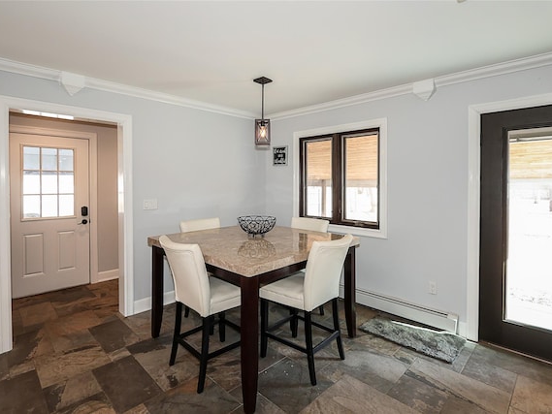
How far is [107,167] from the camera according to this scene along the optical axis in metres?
4.30

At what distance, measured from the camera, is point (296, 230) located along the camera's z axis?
3186 millimetres

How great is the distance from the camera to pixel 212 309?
209 centimetres

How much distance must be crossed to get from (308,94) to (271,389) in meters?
2.76

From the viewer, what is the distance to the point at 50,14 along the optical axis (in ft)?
5.88

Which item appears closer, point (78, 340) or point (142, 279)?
point (78, 340)

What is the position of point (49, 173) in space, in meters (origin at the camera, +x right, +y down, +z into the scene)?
(-2.82, -0.42, 3.85)

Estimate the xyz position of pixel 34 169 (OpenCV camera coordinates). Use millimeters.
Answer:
(-2923, -458, 3732)

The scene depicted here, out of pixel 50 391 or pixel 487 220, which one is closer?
pixel 50 391

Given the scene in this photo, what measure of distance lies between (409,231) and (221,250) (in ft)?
6.45

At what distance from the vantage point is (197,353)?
2139 mm

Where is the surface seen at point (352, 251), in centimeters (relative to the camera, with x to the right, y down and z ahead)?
(66, 39, 275)

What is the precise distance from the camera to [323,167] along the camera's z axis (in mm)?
3973

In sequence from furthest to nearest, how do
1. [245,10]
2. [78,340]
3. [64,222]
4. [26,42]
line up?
[64,222], [78,340], [26,42], [245,10]

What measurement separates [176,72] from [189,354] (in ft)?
7.75

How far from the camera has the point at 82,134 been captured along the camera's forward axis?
159 inches

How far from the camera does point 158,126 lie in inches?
134

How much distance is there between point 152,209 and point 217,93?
4.71ft

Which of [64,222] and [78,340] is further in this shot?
[64,222]

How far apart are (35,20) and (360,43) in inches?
81.1

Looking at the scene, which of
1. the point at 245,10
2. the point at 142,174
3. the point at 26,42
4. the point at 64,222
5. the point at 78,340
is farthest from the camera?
the point at 64,222

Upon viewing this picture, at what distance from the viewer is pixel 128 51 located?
229cm

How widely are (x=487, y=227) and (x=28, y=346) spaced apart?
397 centimetres
